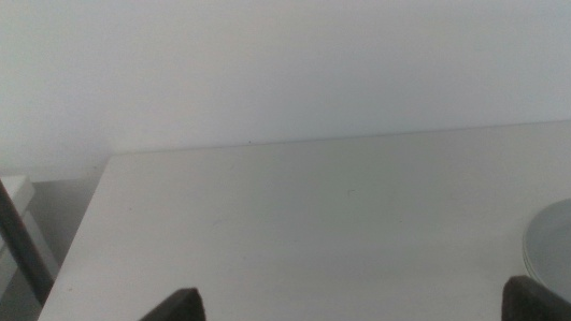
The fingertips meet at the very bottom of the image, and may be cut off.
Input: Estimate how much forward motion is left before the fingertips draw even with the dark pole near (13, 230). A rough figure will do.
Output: That'd be 27 cm.
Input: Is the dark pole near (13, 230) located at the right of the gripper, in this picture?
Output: no
